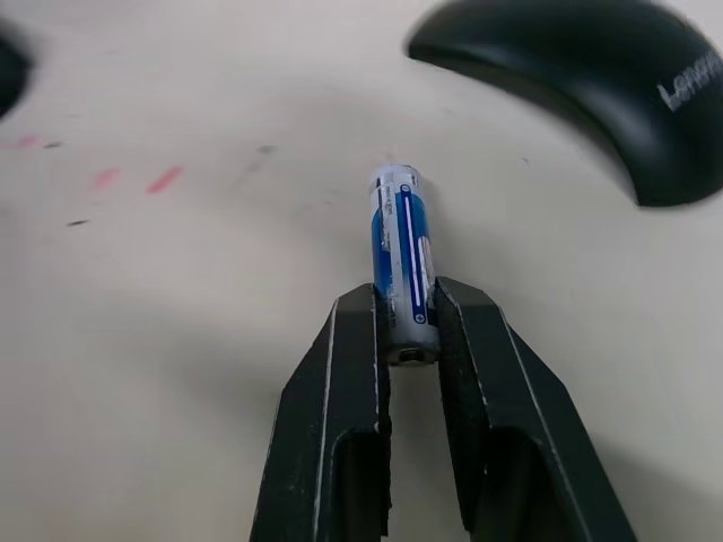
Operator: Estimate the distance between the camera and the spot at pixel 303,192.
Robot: 13.0cm.
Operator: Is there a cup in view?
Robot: No
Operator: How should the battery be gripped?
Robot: Close the jaws gently around its sides, without crushing it or bridging its two ends with metal.
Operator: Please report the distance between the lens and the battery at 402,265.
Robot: 9.7cm.
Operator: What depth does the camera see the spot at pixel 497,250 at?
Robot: 11.4cm.
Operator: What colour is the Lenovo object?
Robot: Black
